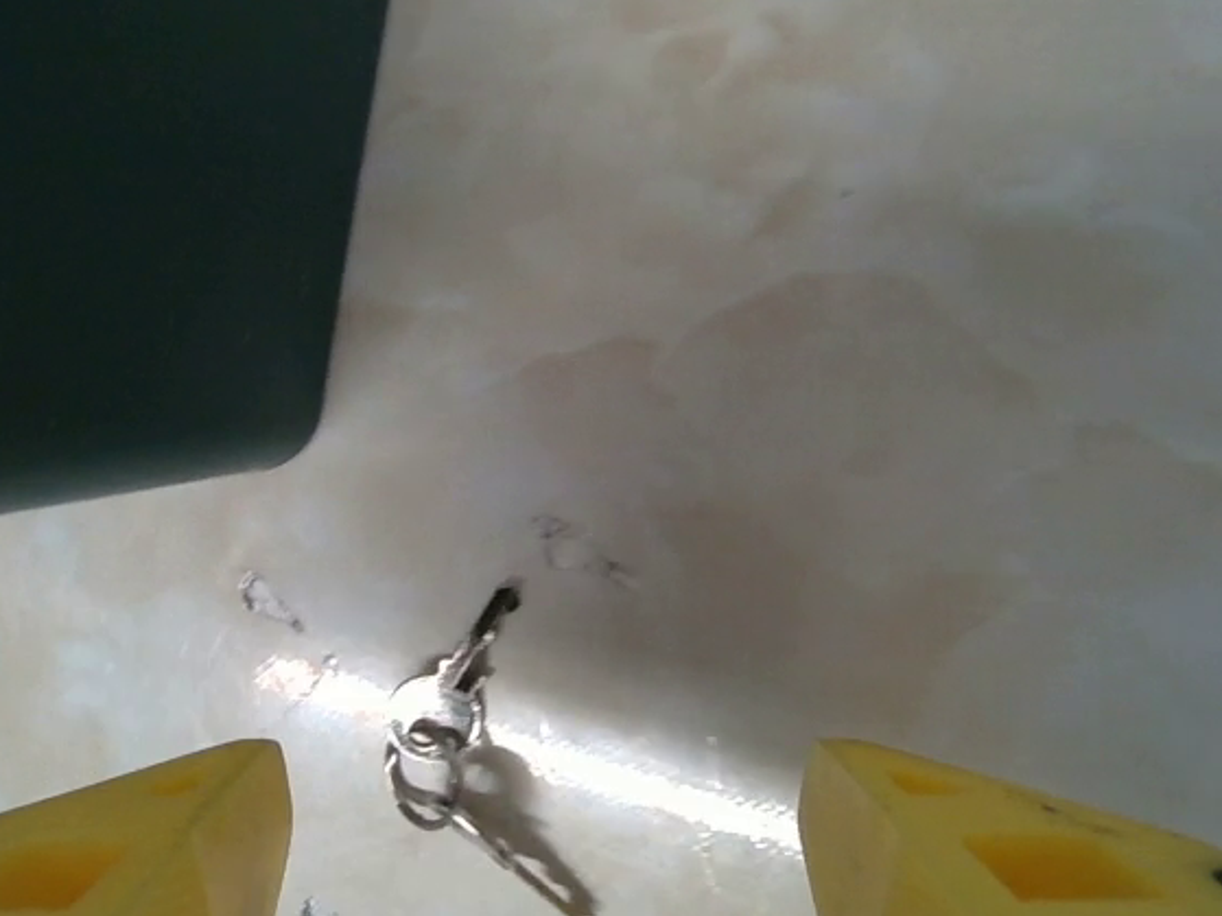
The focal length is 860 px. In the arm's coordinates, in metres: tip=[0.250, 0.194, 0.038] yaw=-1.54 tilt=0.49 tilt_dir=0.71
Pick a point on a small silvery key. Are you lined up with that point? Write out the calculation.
Small silvery key: at (479, 639)
Where the gripper would land: (611, 690)
Gap right in the image ≈ -0.020 m
Gap up in the image ≈ 0.006 m
Image right, in the arm's axes = (cos(yaw), sin(yaw)) = (cos(-1.54), sin(-1.54)) = (0.031, -1.000)
Image up, in the arm's axes = (-sin(yaw), cos(yaw)) = (1.000, 0.031)
Move = gap right × image right + gap up × image up = -0.020 × (0.031, -1.000) + 0.006 × (1.000, 0.031) = (0.005, 0.020) m
New position = tip + move = (0.250, 0.194) + (0.005, 0.020) = (0.255, 0.214) m
Length of the move = √(0.005² + 0.020²) = 0.021 m
Lined up (within 0.02 m)? 0.021 ≥ 0.02, so no
